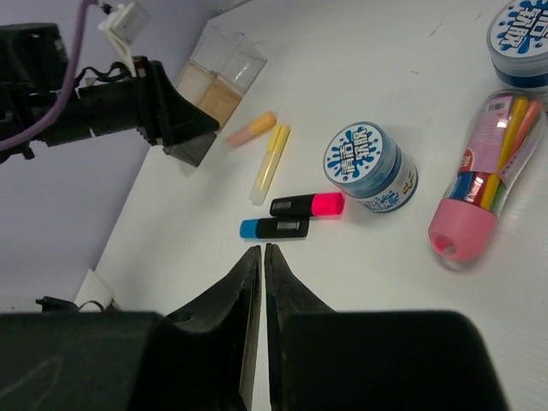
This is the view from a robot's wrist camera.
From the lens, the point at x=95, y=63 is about 738 mm away.
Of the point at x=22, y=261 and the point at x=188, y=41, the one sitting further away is the point at x=188, y=41.
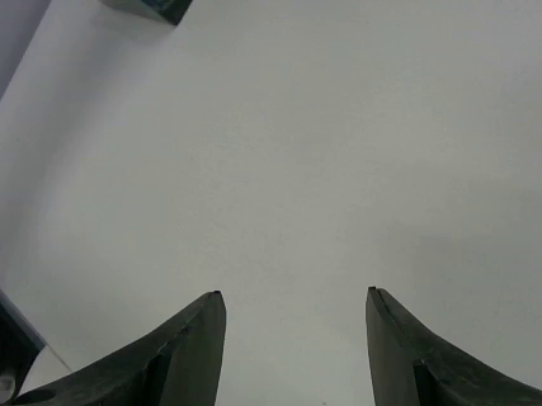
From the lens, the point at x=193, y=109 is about 416 mm away.
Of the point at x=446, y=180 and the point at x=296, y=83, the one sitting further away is the point at x=296, y=83.
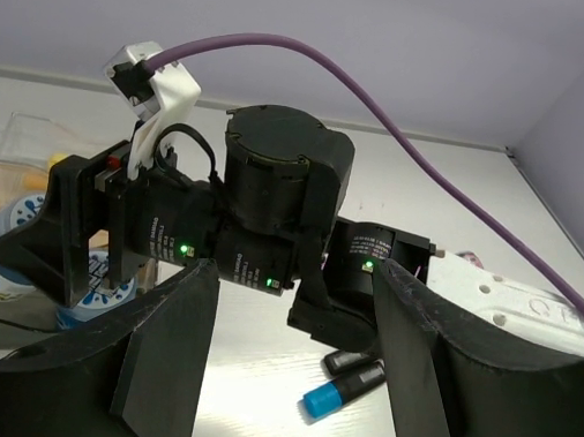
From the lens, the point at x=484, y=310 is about 263 mm away.
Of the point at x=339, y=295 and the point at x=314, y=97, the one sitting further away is the point at x=314, y=97.
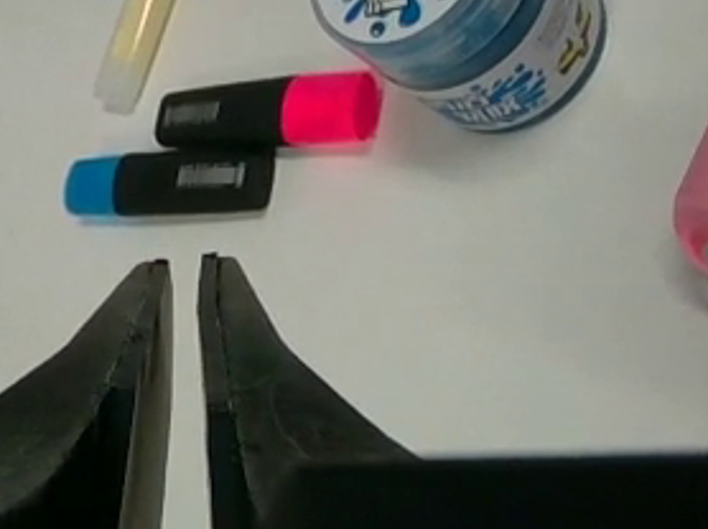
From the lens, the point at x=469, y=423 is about 313 mm away.
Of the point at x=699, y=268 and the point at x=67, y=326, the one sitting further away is the point at x=67, y=326.
